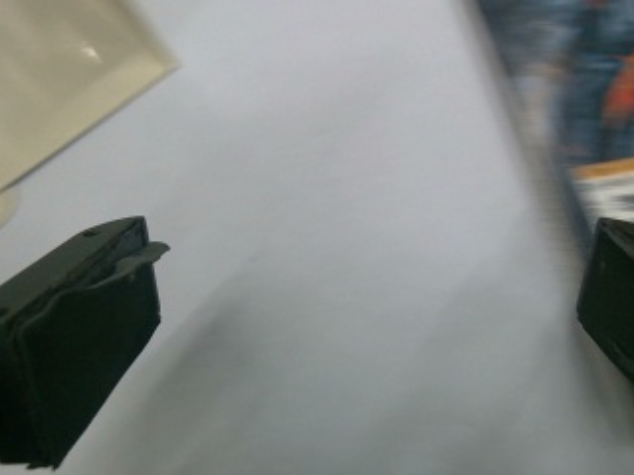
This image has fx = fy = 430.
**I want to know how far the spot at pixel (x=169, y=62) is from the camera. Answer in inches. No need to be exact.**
6in.

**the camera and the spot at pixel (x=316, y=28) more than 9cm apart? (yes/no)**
Yes.

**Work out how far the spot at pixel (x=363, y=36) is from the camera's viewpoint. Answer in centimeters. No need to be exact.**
14cm.

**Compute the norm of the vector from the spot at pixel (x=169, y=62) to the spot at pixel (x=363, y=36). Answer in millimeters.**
67mm.

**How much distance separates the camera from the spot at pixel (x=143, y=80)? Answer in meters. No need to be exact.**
0.15m.

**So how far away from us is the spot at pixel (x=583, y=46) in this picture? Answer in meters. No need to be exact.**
0.13m.

